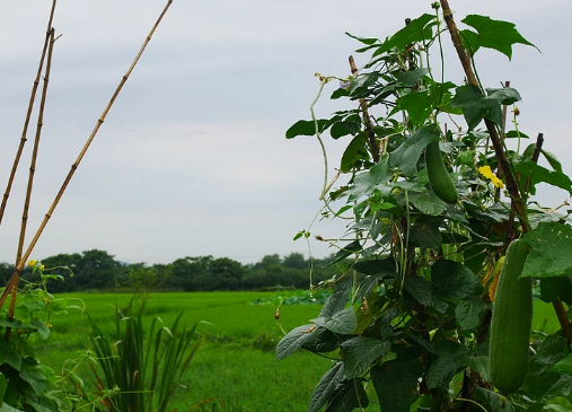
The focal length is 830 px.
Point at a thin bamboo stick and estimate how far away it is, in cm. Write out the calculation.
Location: (32, 178)
Edges: (7, 339), (52, 27)
Apparent size = √((52 - 7)² + (339 - 27)²) = 315 px
Actual size ≈ 96.8 cm
Distance from the camera = focal length · actual size / apparent size = 830 · 96.8 / 315 = 255.1 cm
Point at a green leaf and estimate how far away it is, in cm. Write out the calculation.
Location: (494, 34)
Edges: (462, 20), (537, 49)
Apparent size = √((537 - 462)² + (49 - 20)²) = 80 px
Actual size ≈ 20.9 cm
Distance from the camera = focal length · actual size / apparent size = 830 · 20.9 / 80 = 216.8 cm
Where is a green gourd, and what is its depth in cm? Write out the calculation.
Location: (511, 322)
Edges: (506, 394), (517, 239)
Apparent size = √((517 - 506)² + (394 - 239)²) = 155 px
Actual size ≈ 35.6 cm
Distance from the camera = focal length · actual size / apparent size = 830 · 35.6 / 155 = 190.6 cm
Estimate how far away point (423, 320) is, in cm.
256.0
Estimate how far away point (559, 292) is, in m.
2.090
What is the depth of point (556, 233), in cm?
190.7
